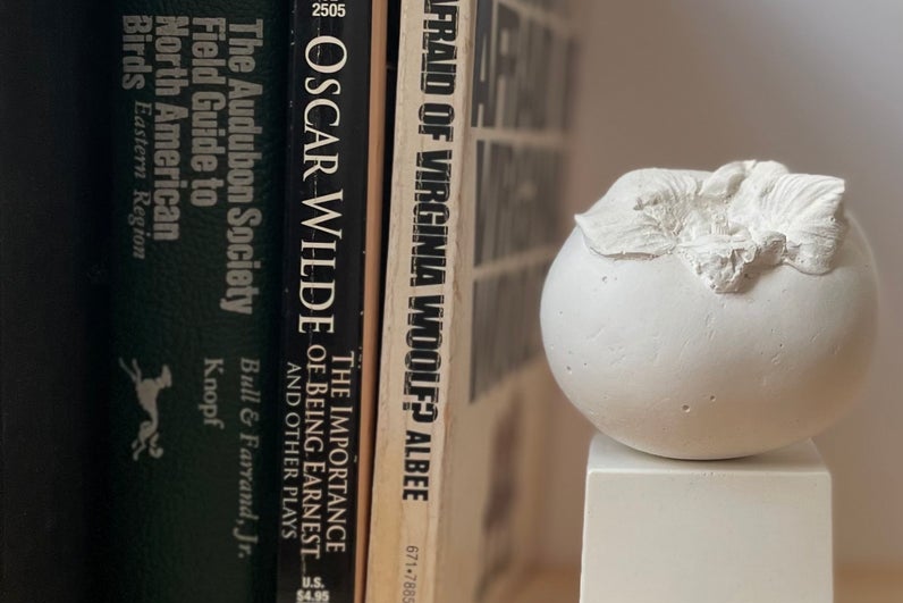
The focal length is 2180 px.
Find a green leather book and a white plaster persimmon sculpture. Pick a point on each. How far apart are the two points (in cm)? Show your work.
Green leather book: pixel (196, 144), depth ≈ 40.4 cm
White plaster persimmon sculpture: pixel (711, 310), depth ≈ 38.9 cm
Offset across the image ≈ 10.0 cm
Depth offset = 40.4 − 38.9 = 1.5 cm
Total distance = √(offset across the image² + depth offset²) = √(10.0² + 1.5²) = 10.1 cm
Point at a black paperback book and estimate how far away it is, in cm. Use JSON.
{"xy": [337, 193], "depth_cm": 40.0}
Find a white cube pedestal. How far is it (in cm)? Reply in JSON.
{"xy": [708, 584], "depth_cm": 40.2}
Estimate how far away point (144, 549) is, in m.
0.409
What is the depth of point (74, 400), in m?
0.402
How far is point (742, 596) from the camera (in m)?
0.402
